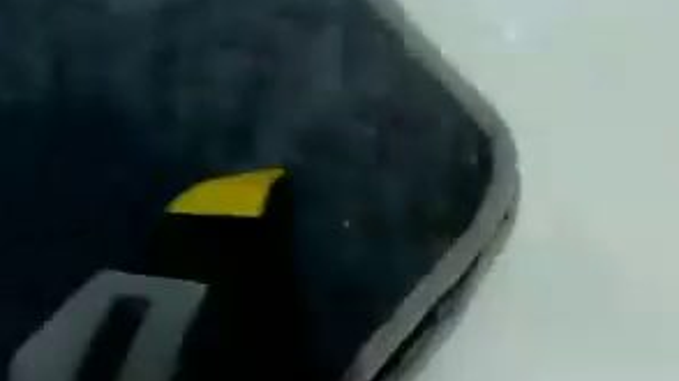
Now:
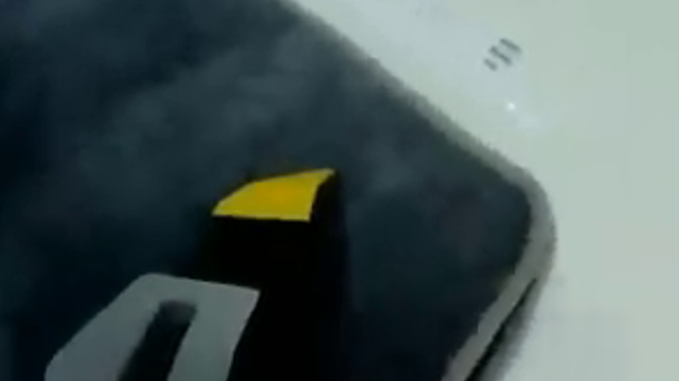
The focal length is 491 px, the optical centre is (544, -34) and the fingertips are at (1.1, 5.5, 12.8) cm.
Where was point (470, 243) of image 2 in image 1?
[416, 188]
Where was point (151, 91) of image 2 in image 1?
out of view
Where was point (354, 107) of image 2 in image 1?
out of view
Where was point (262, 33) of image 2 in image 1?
out of view
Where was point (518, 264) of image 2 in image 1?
[471, 225]
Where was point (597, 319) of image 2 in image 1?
[552, 267]
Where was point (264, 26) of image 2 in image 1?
out of view
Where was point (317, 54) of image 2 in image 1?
out of view
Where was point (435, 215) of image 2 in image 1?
[377, 145]
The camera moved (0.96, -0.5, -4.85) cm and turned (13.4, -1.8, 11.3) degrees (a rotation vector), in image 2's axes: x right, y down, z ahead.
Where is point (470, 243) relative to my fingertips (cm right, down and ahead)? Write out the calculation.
Match in image 1: (416, 188)
Lens distortion: too large to triangulate
Depth ≈ 16.5 cm
Right of the camera ≈ -2.9 cm
Down from the camera ≈ 10.6 cm
From the fingertips = (right, down, depth) − fingertips = (-2.9, 10.6, 16.5) − (1.1, 5.5, 12.8) = (-4.0, 5.1, 3.7) cm
Between the fingers? no
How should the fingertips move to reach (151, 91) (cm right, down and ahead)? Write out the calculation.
Match in image 1: out of view, so can't triangulate
Depth ≈ 16.6 cm
Right of the camera ≈ -18.1 cm
Down from the camera ≈ 5.7 cm
From the fingertips = (right, down, depth) − fingertips = (-18.1, 5.7, 16.6) − (1.1, 5.5, 12.8) = (-19.2, 0.2, 3.8) cm
Between the fingers? no
